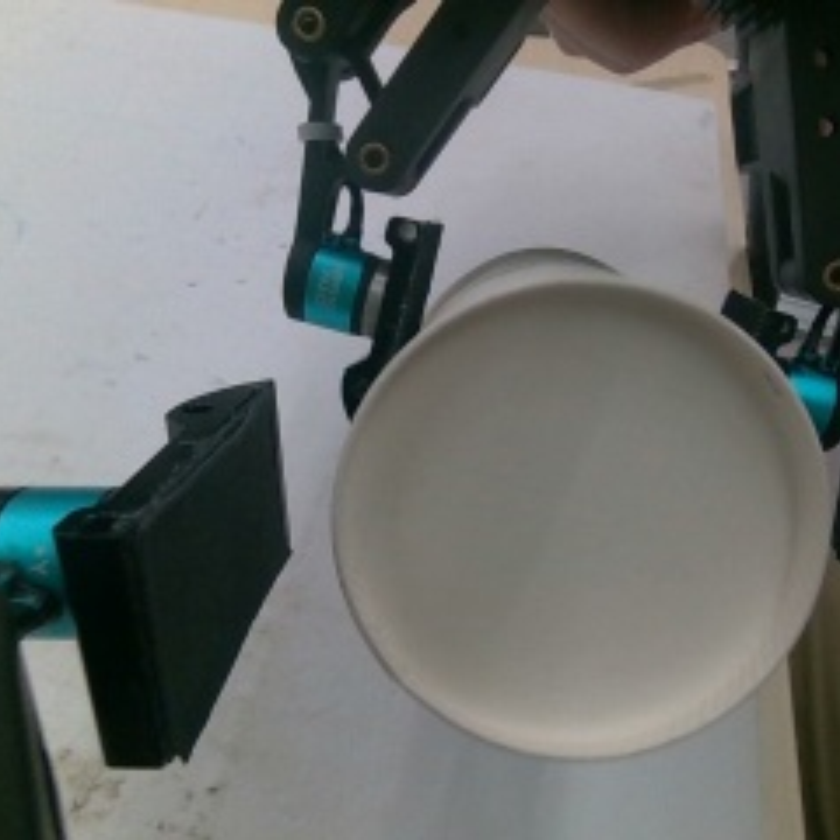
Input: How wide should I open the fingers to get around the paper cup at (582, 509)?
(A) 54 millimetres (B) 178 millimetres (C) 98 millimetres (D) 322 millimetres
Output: A
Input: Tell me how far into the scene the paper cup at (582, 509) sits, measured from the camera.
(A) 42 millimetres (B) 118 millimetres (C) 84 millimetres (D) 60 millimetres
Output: C
